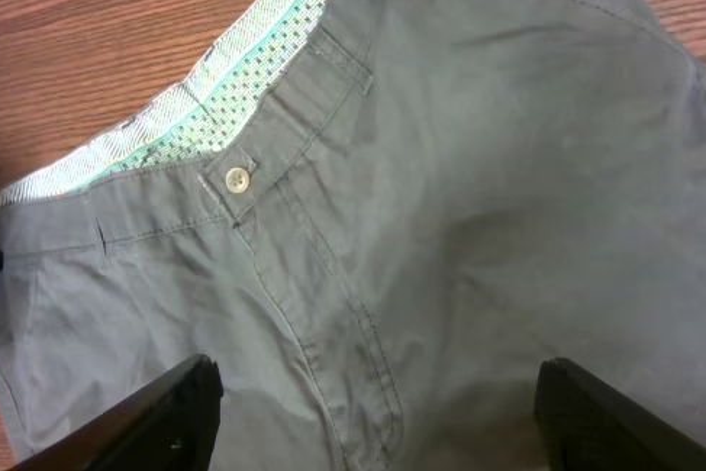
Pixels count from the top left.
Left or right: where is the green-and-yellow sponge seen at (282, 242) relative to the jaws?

Not found

Find the fly button. Give the pixel, then the depth in centimetres.

(237, 177), 27.4 centimetres

